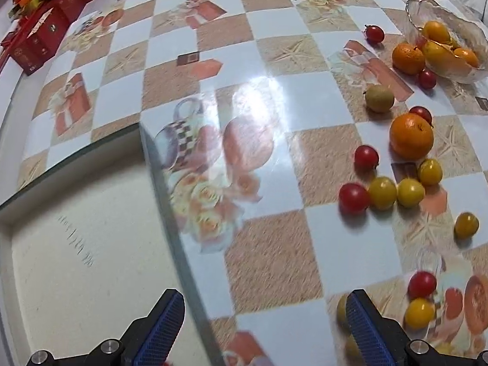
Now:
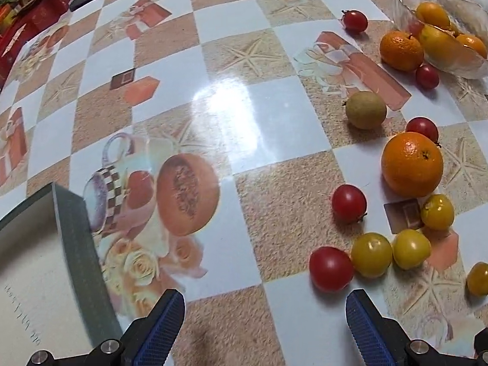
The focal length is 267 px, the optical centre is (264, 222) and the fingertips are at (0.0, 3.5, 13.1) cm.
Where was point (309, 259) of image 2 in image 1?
[339, 192]
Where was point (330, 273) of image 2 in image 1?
[353, 200]
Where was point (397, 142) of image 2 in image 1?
[400, 119]
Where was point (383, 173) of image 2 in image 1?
[391, 141]
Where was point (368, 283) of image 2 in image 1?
[380, 214]
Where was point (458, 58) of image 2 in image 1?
[451, 66]
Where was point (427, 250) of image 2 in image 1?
[422, 193]
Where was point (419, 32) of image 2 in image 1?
[422, 45]
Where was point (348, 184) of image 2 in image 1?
[366, 145]
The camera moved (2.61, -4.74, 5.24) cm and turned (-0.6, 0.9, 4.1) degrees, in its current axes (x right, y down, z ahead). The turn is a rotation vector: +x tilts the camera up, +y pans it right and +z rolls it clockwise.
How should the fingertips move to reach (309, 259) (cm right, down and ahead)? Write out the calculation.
Same point in image 1: (339, 192)
Lens distortion: small
Without the rotation = (339, 192) rotated by (0.6, -0.9, -4.1) degrees = (332, 184)
Disparity in y = 184 - 259 = -75 px
Pixels from centre = 184 - 222 = -38 px
Depth = (focal length × move down - pixels from centre × move ahead) / disparity = (267 × (-4.74) - (-38) × 5.24) / (-75) = (-1265.58 - (-199.12)) / (-75) = -1066.46 / (-75) = 14.2 cm
Right of the camera = (x - centre x) × depth / focal length = (309 - 264) × 14.2 / 267 = 2.4 cm
Down from the camera = (y - centre y) × depth / focal length = (259 - 222) × 14.2 / 267 = 2.0 cm
From the fingertips = (right, down, depth) - fingertips = (2.4, 2.0, 14.2) - (0.0, 3.5, 13.1) = (2.4, -1.5, 1.1) cm
Is that point where the fingertips would close? no
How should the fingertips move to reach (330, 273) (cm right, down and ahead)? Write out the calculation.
Same point in image 1: (353, 200)
Lens distortion: small
Without the rotation = (353, 200) rotated by (0.6, -0.9, -4.1) degrees = (347, 191)
Disparity in y = 191 - 273 = -82 px
Pixels from centre = 191 - 222 = -31 px
Depth = (focal length × move down - pixels from centre × move ahead) / disparity = (267 × (-4.74) - (-31) × 5.24) / (-82) = (-1265.58 - (-162.44)) / (-82) = -1103.14 / (-82) = 13.5 cm
Right of the camera = (x - centre x) × depth / focal length = (330 - 264) × 13.5 / 267 = 3.3 cm
Down from the camera = (y - centre y) × depth / focal length = (273 - 222) × 13.5 / 267 = 2.6 cm
From the fingertips = (right, down, depth) - fingertips = (3.3, 2.6, 13.5) - (0.0, 3.5, 13.1) = (3.3, -0.9, 0.4) cm
Is that point where the fingertips would close? maybe
